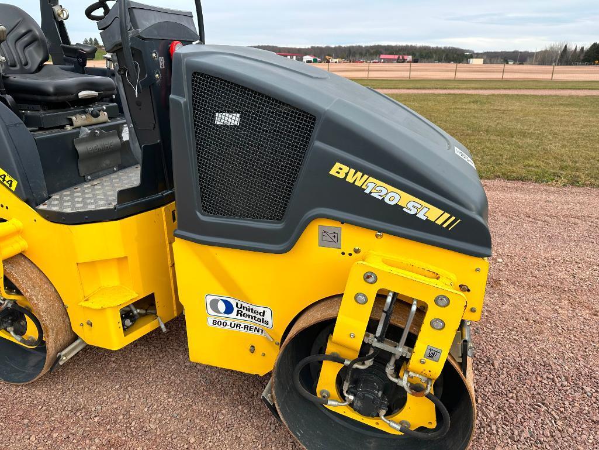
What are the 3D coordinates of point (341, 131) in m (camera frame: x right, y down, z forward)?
(0.18, -0.39, 1.86)

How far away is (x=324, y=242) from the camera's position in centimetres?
204

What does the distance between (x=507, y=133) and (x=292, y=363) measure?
9.88 m

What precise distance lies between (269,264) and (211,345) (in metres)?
0.66

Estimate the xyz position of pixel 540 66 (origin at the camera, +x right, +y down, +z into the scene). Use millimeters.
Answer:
(24624, -16158, 45688)

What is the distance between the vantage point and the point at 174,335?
10.5 ft

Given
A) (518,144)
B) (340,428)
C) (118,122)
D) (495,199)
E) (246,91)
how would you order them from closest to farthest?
(246,91), (340,428), (118,122), (495,199), (518,144)

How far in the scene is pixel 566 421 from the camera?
259 cm

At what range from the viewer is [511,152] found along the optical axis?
8578 mm

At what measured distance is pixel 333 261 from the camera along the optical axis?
206 centimetres

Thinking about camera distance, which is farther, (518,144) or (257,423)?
(518,144)

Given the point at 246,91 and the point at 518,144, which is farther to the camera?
the point at 518,144

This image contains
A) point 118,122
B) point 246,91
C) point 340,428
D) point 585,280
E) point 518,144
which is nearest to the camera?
point 246,91

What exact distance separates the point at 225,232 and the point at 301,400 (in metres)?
1.00

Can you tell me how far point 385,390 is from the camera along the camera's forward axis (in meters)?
2.20

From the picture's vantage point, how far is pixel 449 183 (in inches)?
74.7

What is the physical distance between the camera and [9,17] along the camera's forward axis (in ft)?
10.9

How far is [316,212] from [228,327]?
33.7 inches

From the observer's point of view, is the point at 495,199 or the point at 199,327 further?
the point at 495,199

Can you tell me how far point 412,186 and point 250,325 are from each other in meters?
1.10

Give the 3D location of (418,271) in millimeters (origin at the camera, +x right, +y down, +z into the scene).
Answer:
(516, 202, 1938)

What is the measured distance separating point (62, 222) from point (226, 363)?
116 centimetres

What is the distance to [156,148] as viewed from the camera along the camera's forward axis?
2.43 m
